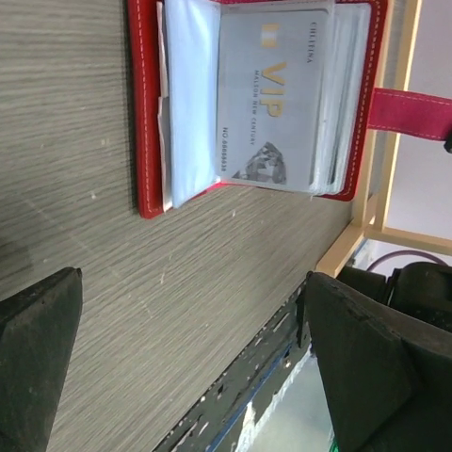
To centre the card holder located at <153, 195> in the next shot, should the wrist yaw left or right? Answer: left
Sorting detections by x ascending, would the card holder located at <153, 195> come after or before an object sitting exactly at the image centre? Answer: before
